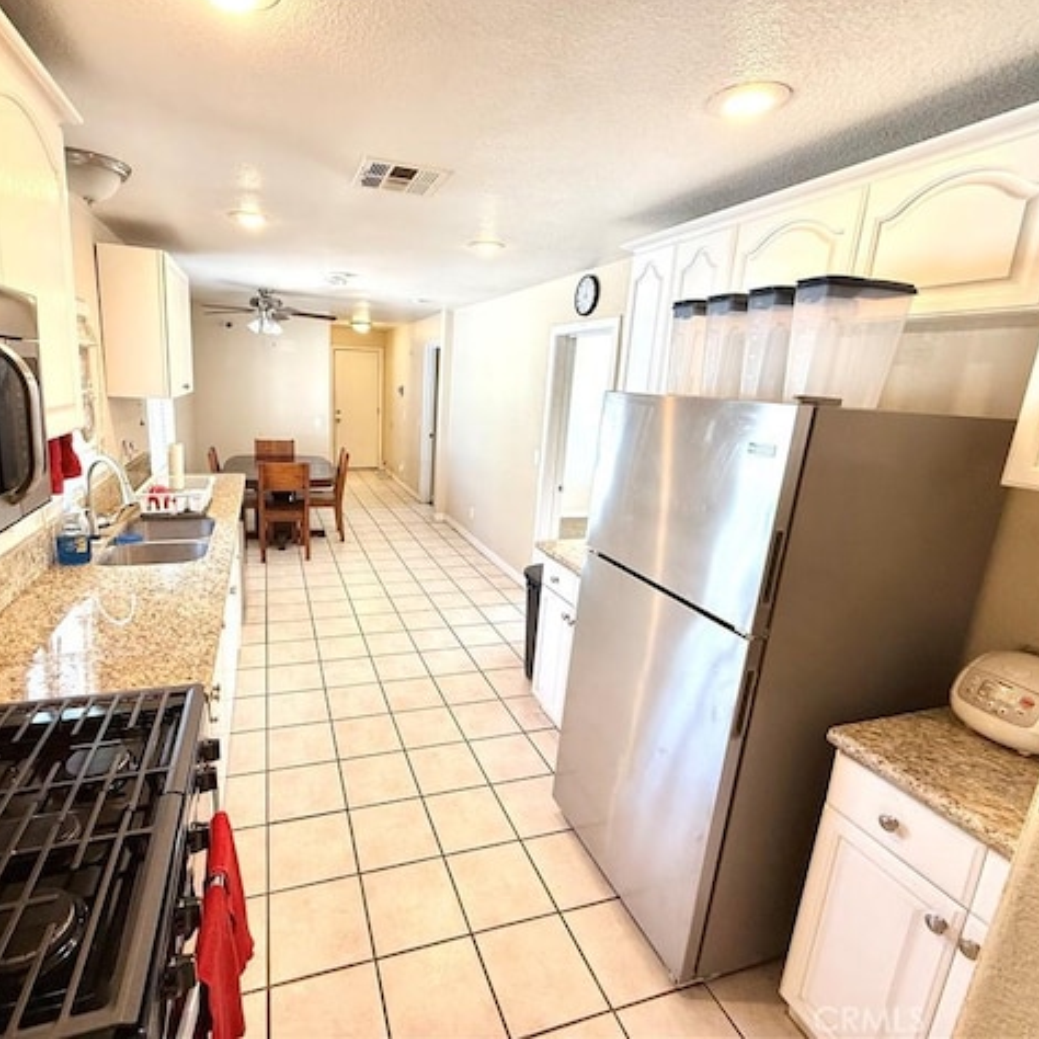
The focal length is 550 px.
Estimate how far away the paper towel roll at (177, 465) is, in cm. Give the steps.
Opposite edges: (176, 442), (176, 489)
Actual span: about 27.6 cm
Span in the image = 489 - 442 = 47 px
Depth = focal length * actual span / span in the image = 550 * 27.6 / 47 = 323.0 cm
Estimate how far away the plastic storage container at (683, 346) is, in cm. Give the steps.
Opposite edges: (691, 298), (681, 394)
Actual span: about 31.7 cm
Span in the image = sqrt((691 - 681)^2 + (394 - 298)^2) = 97 px
Depth = focal length * actual span / span in the image = 550 * 31.7 / 97 = 179.7 cm
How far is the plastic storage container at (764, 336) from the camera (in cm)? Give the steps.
Opposite edges: (772, 286), (761, 400)
Actual span: about 31.8 cm
Span in the image = sqrt((772 - 761)^2 + (400 - 286)^2) = 115 px
Depth = focal length * actual span / span in the image = 550 * 31.8 / 115 = 152.1 cm
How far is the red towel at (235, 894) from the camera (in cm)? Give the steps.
Opposite edges: (213, 814), (242, 970)
Actual span: about 27.7 cm
Span in the image = sqrt((242 - 213)^2 + (970 - 814)^2) = 159 px
Depth = focal length * actual span / span in the image = 550 * 27.7 / 159 = 95.8 cm
